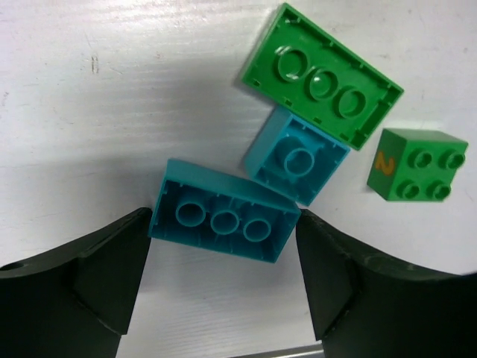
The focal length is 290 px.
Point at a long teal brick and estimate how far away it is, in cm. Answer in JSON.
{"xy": [223, 221], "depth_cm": 13.4}
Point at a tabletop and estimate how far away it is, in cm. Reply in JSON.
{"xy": [112, 112], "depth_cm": 12.6}
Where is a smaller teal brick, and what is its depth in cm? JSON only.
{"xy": [297, 165], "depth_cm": 12.8}
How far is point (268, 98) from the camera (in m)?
0.130
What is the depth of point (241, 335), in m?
0.201
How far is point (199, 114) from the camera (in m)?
0.131
